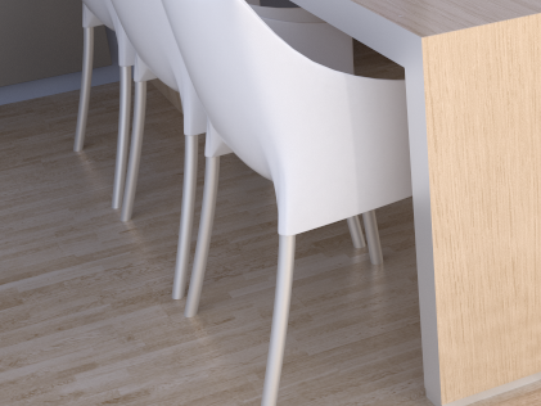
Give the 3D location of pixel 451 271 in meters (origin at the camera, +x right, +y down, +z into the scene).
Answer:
(0.32, 0.12, 1.97)

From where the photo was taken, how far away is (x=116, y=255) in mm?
2856

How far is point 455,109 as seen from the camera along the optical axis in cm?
186

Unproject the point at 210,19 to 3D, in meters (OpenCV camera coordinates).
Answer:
(-0.10, -0.30, 1.91)

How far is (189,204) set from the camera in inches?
101

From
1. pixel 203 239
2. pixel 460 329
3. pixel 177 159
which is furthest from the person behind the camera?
pixel 177 159

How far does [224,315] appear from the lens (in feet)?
8.26

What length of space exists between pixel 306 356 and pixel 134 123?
0.89 meters

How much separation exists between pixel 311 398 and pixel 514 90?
72cm

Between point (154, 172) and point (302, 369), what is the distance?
1.18m

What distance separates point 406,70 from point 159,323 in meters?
0.93

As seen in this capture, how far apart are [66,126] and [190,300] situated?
1386 millimetres

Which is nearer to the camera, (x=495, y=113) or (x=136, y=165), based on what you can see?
(x=495, y=113)

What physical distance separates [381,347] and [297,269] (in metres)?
0.42

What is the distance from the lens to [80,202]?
125 inches

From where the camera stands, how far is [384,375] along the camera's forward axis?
2223mm

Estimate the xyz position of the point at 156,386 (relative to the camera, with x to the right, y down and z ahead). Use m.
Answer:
(-0.23, 0.37, 2.29)

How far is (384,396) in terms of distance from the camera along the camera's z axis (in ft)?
7.08

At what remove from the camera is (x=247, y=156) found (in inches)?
81.5

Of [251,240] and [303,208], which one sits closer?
[303,208]

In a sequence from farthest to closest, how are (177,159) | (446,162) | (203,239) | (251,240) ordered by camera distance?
(177,159) > (251,240) > (203,239) > (446,162)

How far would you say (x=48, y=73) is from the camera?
393 centimetres

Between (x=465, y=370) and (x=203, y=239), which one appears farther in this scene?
(x=203, y=239)
